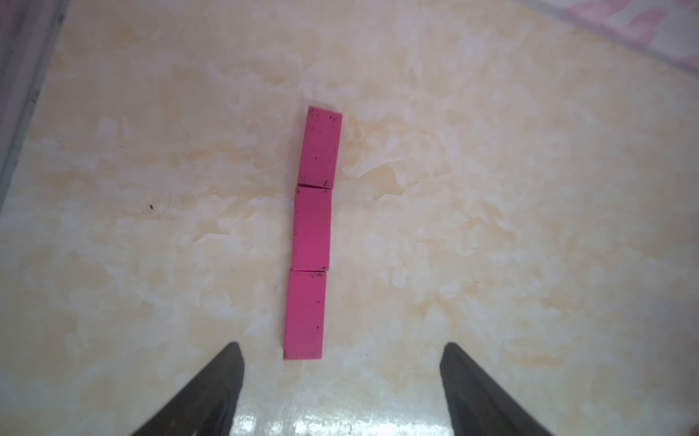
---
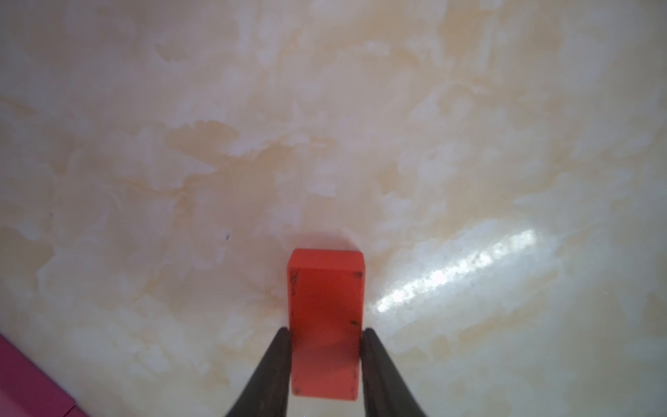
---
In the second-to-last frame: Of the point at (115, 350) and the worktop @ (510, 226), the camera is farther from the worktop @ (510, 226).
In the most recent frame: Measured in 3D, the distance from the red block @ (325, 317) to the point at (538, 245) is 8.7 cm.
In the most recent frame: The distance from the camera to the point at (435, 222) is 9.2 cm.
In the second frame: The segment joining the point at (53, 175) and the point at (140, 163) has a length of 4.0 cm.
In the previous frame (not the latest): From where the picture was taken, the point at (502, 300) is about 22.9 cm away.
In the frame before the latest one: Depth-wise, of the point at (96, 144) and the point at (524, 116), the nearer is the point at (96, 144).
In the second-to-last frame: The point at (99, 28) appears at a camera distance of 18.3 cm.
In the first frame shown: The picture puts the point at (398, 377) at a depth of 20.3 cm.
